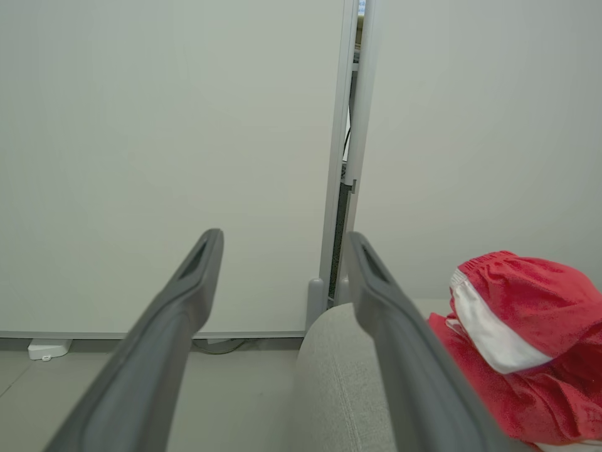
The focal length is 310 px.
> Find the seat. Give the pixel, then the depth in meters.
(332, 390), 0.366 meters
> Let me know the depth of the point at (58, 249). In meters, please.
0.697
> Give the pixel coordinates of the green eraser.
Not in the image.
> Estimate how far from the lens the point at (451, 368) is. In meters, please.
0.063
